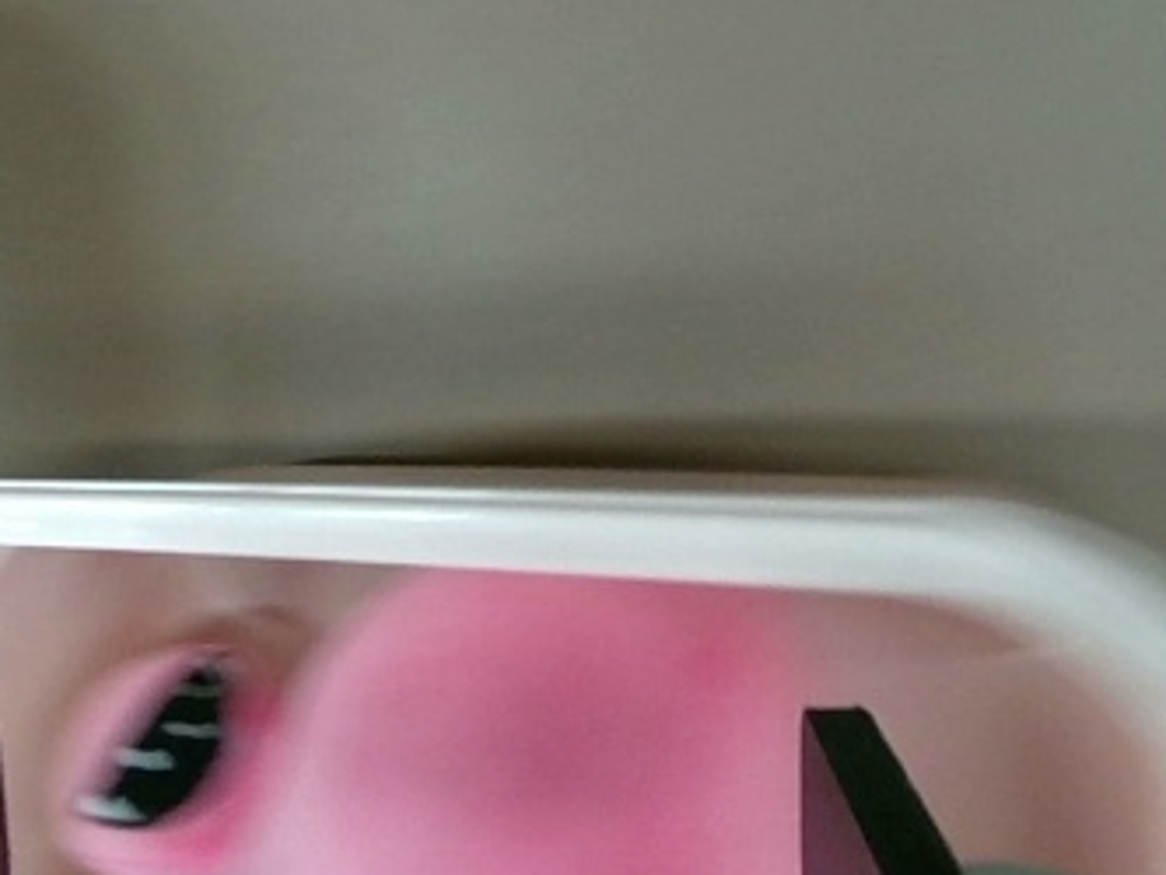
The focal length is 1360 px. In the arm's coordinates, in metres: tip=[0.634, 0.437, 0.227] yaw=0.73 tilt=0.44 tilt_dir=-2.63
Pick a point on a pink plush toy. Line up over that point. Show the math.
Pink plush toy: pixel (512, 866)
Going straight down, the gripper lands at: (628, 566)
Offset right in the picture ≈ -0.033 m
Offset up in the picture ≈ -0.070 m
Picture right, in the arm's axes = (cos(yaw), sin(yaw)) = (cos(0.73), sin(0.73)) = (0.745, 0.667)
Picture up, in the arm's axes = (-sin(yaw), cos(yaw)) = (-0.667, 0.745)
Move = offset right * picture right + offset up * picture up = -0.033 * (0.745, 0.667) + (-0.070) * (-0.667, 0.745) = (0.022, -0.074) m
Target = tip + move = (0.634, 0.437) + (0.022, -0.074) = (0.656, 0.363) m
Distance to move = sqrt(0.022^2 + (-0.074)^2) = 0.077 m
Lined up before moving (within 0.02 m)? 0.077 >= 0.02, so no
